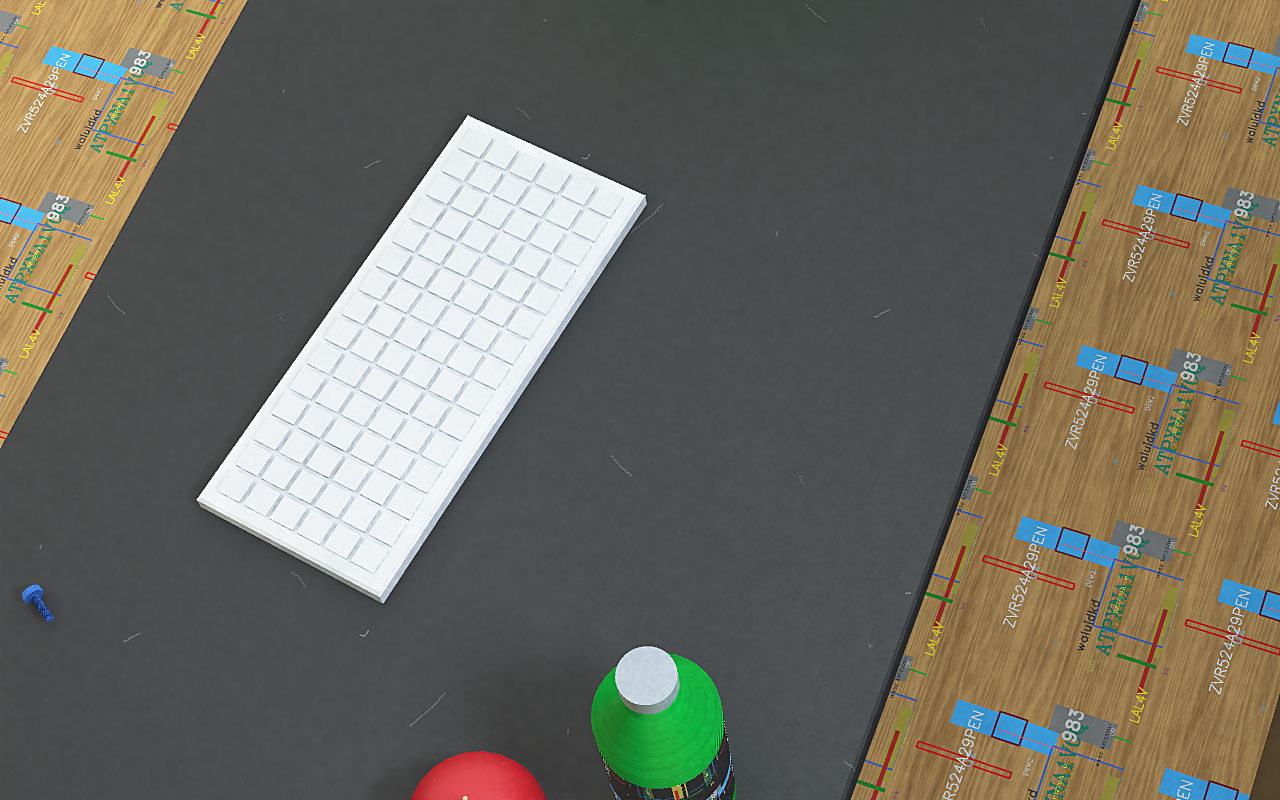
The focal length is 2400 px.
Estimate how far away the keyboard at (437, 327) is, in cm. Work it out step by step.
True size ≈ 30.1 cm
Opposite edges: (289, 552), (552, 154)
Size in the image = sqrt((552 - 289)^2 + (552 - 154)^2) = 477 px
Distance from the camera = focal length * true size / size in the image = 2400 * 30.1 / 477 = 151.4 cm
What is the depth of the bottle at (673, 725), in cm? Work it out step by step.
True size ≈ 6.4 cm
Opposite edges: (596, 740), (723, 716)
Size in the image = sqrt((723 - 596)^2 + (740 - 716)^2) = 129 px
Distance from the camera = focal length * true size / size in the image = 2400 * 6.4 / 129 = 119.1 cm
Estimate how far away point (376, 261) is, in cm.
146.5
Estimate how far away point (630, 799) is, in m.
1.231
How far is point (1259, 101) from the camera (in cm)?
228.5
